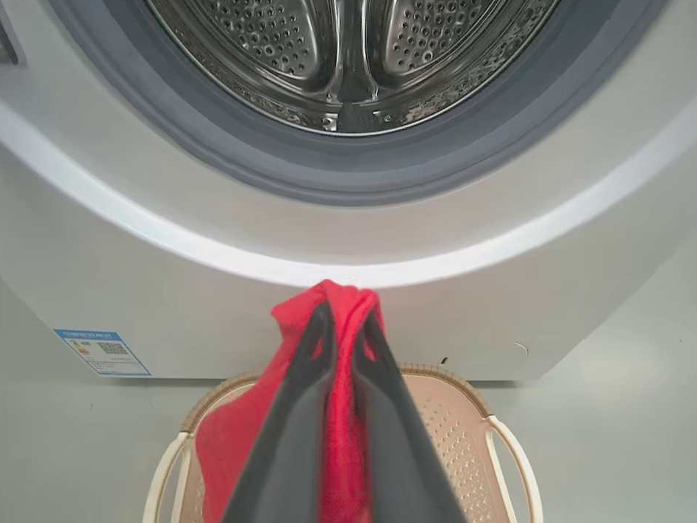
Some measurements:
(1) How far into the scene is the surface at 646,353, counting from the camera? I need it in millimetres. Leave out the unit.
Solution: 550
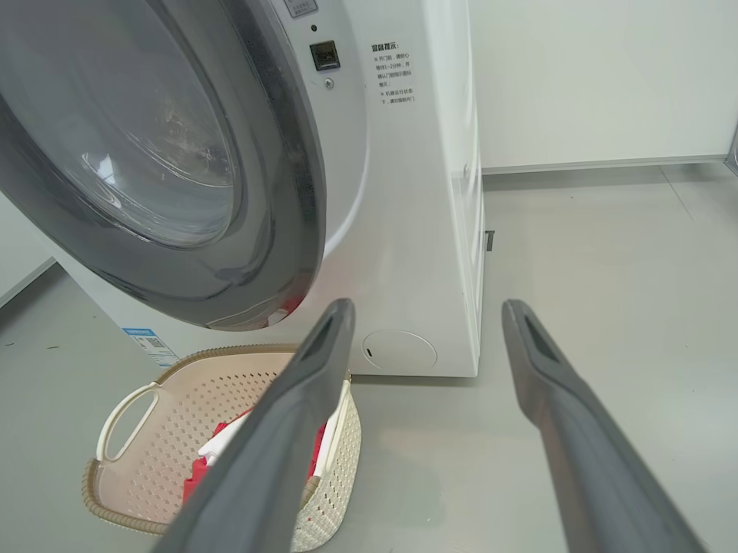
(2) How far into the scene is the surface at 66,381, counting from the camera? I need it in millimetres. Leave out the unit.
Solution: 828
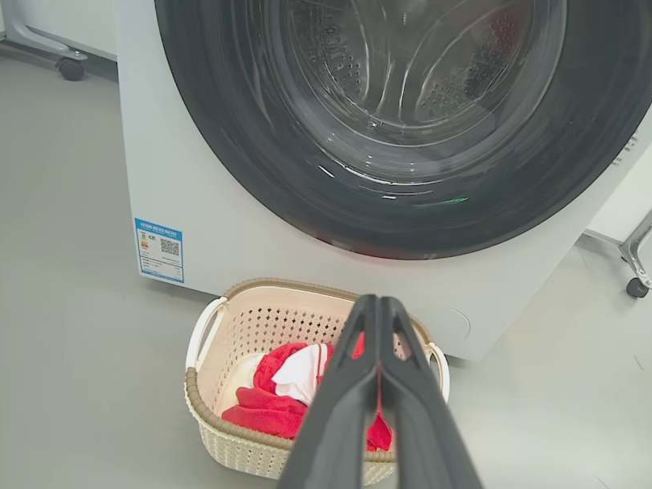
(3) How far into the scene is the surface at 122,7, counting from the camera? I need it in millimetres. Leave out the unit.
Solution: 419
